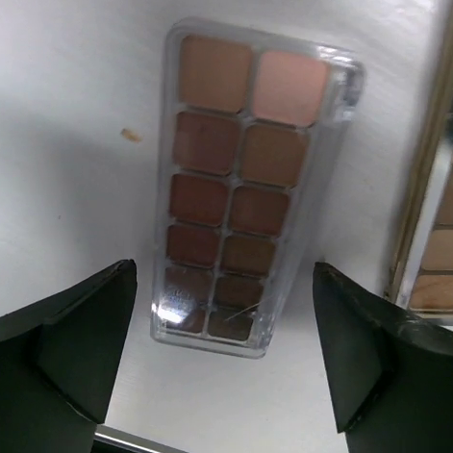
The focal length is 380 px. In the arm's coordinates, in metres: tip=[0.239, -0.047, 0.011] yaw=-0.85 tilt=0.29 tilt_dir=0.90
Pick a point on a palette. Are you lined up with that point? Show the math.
Palette: at (259, 105)
Going straight down, the gripper lands at: (222, 268)
Gap right in the picture: about 0.013 m
Gap up in the picture: about 0.065 m
Picture right, in the arm's axes = (cos(yaw), sin(yaw)) = (cos(-0.85), sin(-0.85)) = (0.660, -0.751)
Picture up, in the arm's axes = (-sin(yaw), cos(yaw)) = (0.751, 0.660)
Move = gap right * picture right + gap up * picture up = 0.013 * (0.660, -0.751) + 0.065 * (0.751, 0.660) = (0.057, 0.033) m
Target = tip + move = (0.239, -0.047) + (0.057, 0.033) = (0.296, -0.014) m
Length of the move = sqrt(0.057^2 + 0.033^2) = 0.066 m
Lined up (within 0.02 m)? 0.066 >= 0.02, so no
